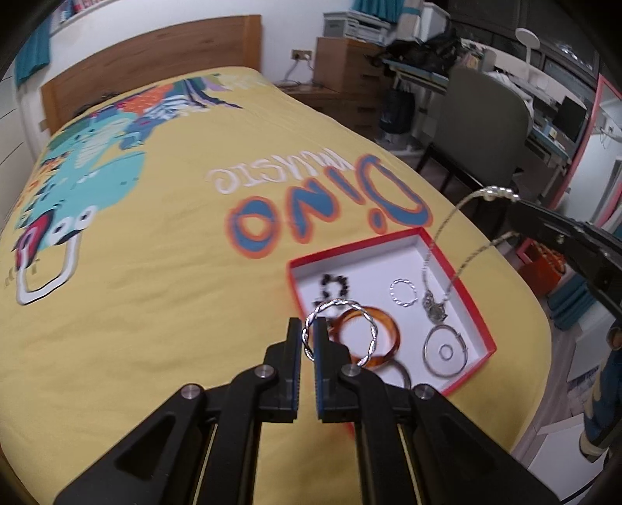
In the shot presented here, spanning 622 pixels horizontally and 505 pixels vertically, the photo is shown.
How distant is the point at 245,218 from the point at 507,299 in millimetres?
458

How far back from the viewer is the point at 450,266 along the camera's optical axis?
0.919 feet

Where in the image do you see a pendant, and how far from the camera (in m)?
[435, 308], 0.271 m

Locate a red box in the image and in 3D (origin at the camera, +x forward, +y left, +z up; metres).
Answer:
(482, 330), at (0.237, -0.225, -0.089)

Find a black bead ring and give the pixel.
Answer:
(334, 285)

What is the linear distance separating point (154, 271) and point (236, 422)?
29.2cm

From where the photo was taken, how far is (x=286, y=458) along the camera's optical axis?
17.0 centimetres

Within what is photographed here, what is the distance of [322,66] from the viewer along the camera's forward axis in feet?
4.388

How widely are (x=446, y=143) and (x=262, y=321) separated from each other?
1.046 m

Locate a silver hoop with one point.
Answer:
(429, 356)

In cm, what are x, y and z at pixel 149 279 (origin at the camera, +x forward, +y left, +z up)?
(26.6, 21.1, -2.4)

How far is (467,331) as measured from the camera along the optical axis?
26.2 centimetres

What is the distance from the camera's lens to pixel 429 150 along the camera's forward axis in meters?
0.923

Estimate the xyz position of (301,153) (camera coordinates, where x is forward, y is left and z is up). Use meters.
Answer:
(0.492, 0.013, 0.241)

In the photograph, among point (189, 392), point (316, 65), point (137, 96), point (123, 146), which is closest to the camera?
point (189, 392)

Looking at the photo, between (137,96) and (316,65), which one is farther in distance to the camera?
(316,65)

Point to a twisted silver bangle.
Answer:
(373, 326)

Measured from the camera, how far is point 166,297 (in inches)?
10.09

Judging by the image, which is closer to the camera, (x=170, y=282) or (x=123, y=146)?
(x=170, y=282)

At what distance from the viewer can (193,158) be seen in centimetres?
46.4

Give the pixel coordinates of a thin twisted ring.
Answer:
(403, 293)

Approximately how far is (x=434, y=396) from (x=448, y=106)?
1.106m

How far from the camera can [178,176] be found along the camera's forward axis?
1.364 feet
